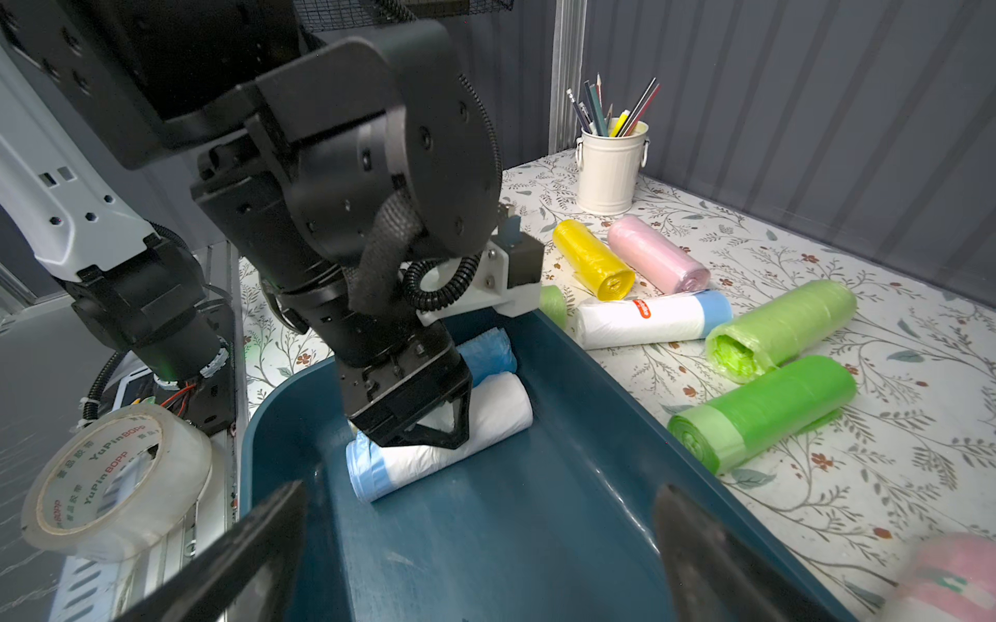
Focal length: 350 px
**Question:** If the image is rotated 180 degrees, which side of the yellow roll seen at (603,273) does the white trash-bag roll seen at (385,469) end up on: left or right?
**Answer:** right

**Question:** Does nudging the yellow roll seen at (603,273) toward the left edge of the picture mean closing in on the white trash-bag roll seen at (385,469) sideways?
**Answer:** yes

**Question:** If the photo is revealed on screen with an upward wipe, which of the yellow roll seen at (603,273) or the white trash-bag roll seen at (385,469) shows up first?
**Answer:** the white trash-bag roll

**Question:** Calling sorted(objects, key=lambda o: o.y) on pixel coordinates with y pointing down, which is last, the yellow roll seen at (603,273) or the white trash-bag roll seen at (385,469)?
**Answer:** the white trash-bag roll

